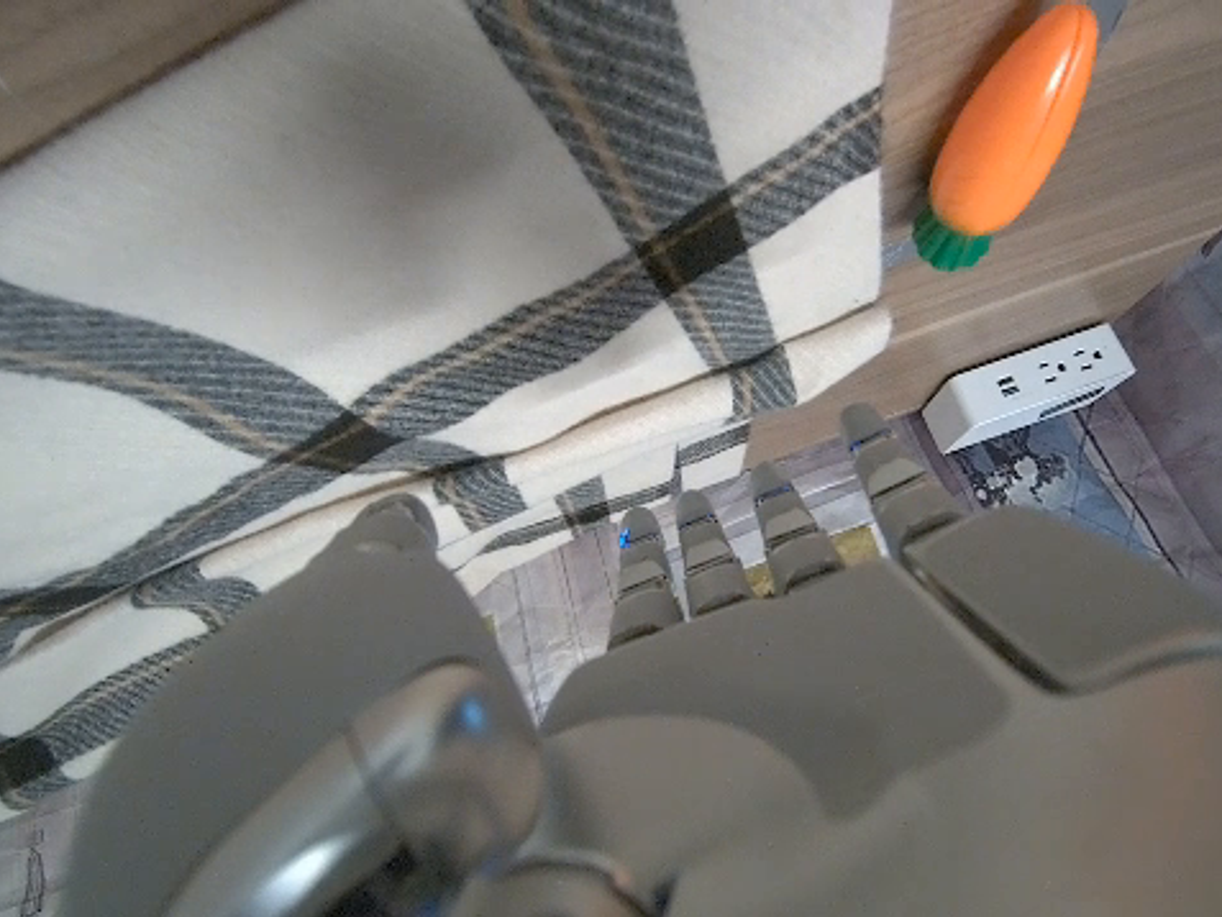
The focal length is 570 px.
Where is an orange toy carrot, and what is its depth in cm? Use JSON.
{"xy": [1020, 129], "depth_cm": 17.7}
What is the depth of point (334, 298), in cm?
18.5
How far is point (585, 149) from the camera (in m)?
0.166
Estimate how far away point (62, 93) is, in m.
0.115
